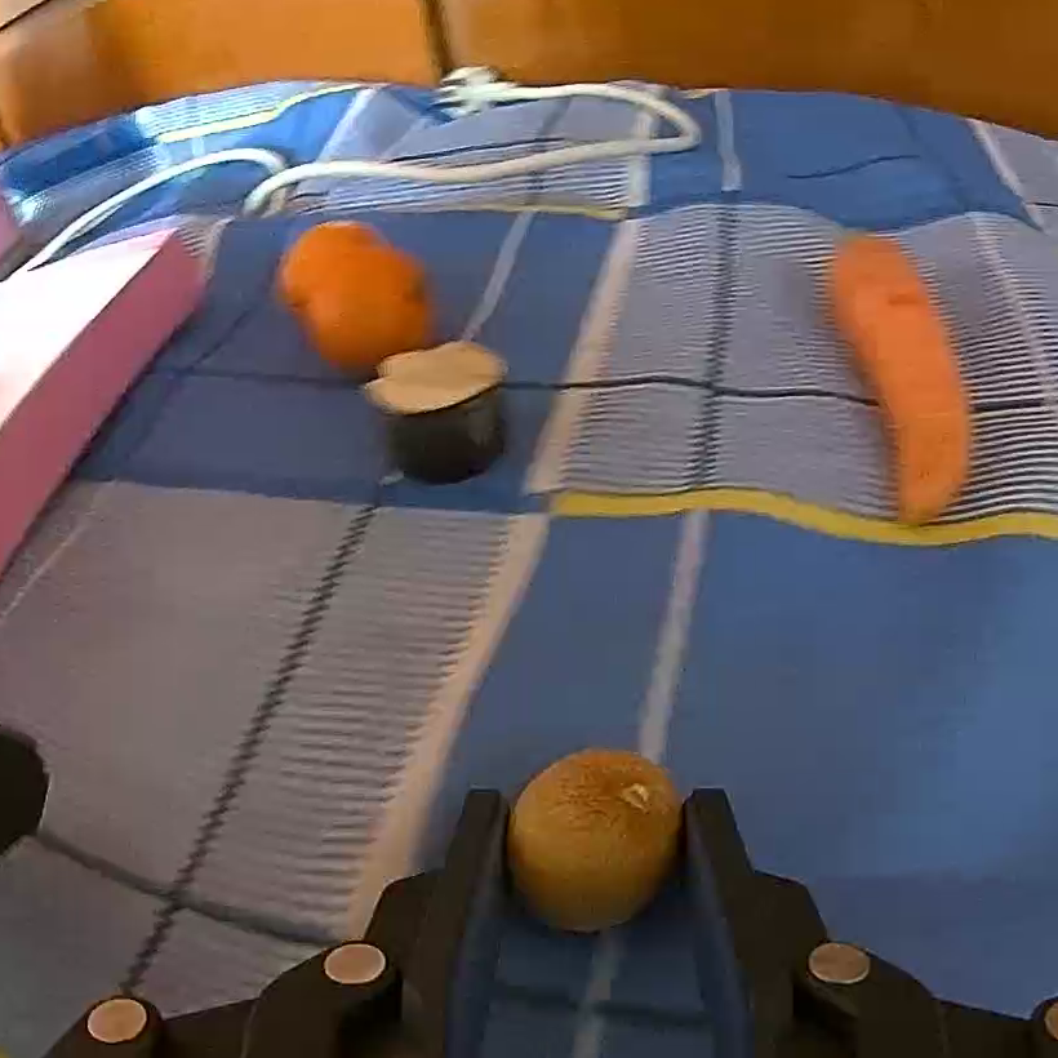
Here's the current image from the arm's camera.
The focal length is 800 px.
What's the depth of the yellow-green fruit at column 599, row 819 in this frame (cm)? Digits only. 10.9
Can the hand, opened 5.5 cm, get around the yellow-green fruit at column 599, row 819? yep
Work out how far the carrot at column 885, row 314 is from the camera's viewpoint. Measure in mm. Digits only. 190
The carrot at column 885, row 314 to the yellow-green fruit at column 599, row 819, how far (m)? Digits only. 0.154
